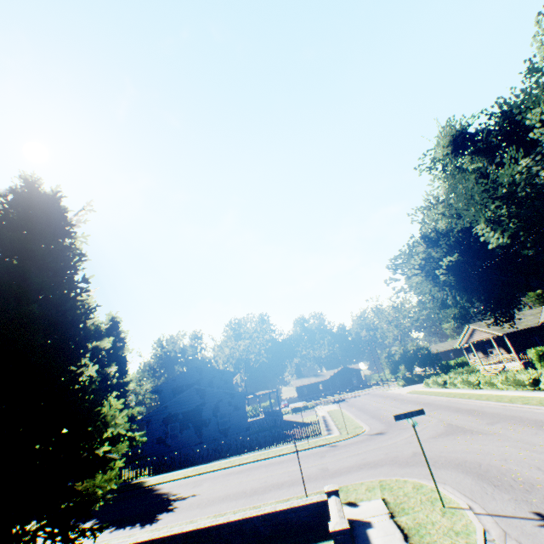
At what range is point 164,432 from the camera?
27562 millimetres

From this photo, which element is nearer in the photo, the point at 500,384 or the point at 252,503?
the point at 252,503

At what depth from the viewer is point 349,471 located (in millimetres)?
12805

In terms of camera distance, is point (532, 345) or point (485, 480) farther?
point (532, 345)

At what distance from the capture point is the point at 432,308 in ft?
100

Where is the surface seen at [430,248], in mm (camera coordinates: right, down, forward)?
(14507, -2139, 24891)

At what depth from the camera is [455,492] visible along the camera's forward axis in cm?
860

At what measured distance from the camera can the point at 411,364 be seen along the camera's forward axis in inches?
2010

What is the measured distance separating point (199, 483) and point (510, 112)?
3558 centimetres

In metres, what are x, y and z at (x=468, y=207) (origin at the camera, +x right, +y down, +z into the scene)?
(12.63, -4.12, 17.45)

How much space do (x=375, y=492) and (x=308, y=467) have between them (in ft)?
19.9

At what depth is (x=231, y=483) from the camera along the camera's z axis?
1548 centimetres

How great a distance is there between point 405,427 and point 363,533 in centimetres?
1327

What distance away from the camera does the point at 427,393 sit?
3177 centimetres

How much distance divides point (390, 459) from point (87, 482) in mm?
12835

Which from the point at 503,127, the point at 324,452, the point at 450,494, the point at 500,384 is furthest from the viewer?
the point at 500,384

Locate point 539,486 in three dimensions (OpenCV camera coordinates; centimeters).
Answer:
(770, 618, 784)

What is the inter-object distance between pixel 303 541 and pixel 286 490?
4864mm

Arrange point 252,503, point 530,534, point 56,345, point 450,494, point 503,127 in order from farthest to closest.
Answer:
1. point 503,127
2. point 252,503
3. point 56,345
4. point 450,494
5. point 530,534

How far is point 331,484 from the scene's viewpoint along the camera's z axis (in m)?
8.67

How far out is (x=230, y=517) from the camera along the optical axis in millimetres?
8672

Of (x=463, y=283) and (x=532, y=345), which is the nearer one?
(x=463, y=283)

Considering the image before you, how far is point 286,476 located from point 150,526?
6.56 meters
